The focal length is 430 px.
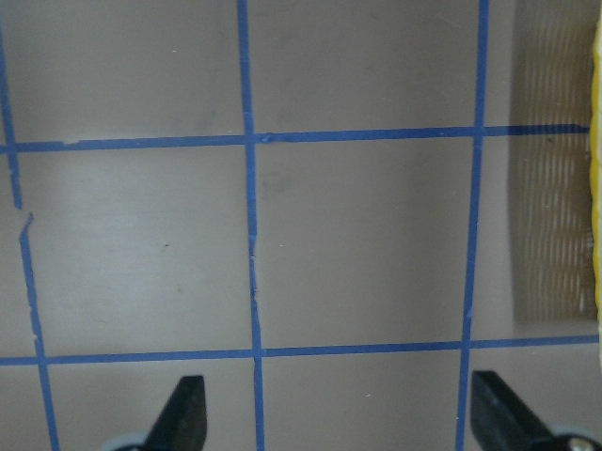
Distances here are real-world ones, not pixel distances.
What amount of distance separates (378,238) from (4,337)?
0.434 m

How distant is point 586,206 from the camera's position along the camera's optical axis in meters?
0.471

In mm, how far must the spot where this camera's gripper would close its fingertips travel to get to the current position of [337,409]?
392

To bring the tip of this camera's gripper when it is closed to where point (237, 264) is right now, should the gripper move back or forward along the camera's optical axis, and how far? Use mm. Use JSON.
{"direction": "forward", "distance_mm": 317}

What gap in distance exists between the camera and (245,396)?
50.9cm

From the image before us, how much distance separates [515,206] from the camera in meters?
0.470

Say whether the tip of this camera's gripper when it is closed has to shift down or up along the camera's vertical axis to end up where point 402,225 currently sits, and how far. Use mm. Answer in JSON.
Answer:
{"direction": "up", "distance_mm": 56}

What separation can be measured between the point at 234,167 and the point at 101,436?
36.1cm

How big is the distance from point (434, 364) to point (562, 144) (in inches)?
11.04

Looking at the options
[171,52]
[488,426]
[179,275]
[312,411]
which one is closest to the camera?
[488,426]

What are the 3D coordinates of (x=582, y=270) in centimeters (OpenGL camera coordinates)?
(30.9, -5.3, -48.5)

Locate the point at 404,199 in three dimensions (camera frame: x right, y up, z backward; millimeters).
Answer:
(105, 25, -466)

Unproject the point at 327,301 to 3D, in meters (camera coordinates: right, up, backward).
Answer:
(0.024, -0.088, -0.487)

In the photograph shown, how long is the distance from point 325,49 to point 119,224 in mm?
281

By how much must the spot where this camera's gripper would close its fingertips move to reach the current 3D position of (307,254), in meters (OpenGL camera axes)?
(-0.010, 0.025, -0.316)

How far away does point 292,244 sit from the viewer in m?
0.473

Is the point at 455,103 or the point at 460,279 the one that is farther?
the point at 460,279

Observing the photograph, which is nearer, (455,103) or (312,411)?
(455,103)

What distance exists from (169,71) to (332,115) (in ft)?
0.553

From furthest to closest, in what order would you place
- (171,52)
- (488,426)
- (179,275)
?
1. (179,275)
2. (171,52)
3. (488,426)

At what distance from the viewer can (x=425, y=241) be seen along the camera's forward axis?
1.562 ft

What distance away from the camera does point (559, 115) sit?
0.451 meters

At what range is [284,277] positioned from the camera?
1.577 feet

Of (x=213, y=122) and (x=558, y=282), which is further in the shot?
(x=558, y=282)

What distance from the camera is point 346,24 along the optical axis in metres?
0.429

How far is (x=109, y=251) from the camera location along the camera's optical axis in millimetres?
470

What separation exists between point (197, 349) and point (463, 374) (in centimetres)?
31.1
